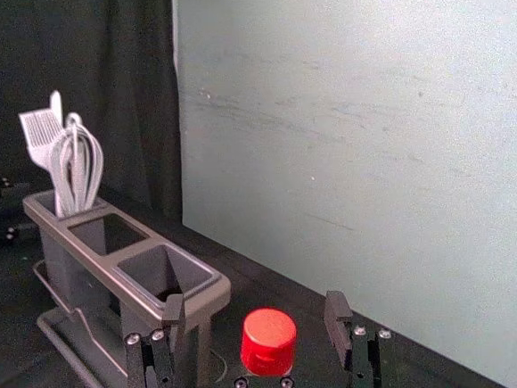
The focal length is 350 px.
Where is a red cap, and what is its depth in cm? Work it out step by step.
Pixel: (267, 342)
Edge pixels: (242, 339), (296, 344)
Apparent size = sqrt((296 - 242)^2 + (344 - 339)^2) = 54 px
Real size ≈ 2.9 cm
Distance = focal length * real size / apparent size = 350 * 2.9 / 54 = 18.8 cm
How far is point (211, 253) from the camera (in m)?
0.565
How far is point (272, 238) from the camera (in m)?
0.921
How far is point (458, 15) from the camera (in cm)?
55.2
